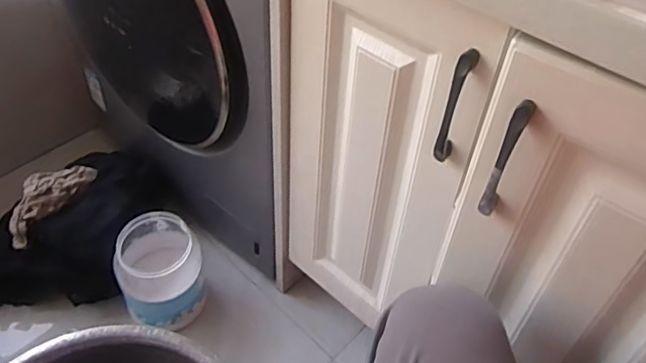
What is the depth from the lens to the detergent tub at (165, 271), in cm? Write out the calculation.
Edges: (159, 211), (159, 328)
True size parallel to the image plane ≈ 20.2 cm
Apparent size = 328 − 211 = 117 px
Focal length ≈ 560 px
Depth = focal length × true size / apparent size = 560 × 20.2 / 117 = 96.7 cm
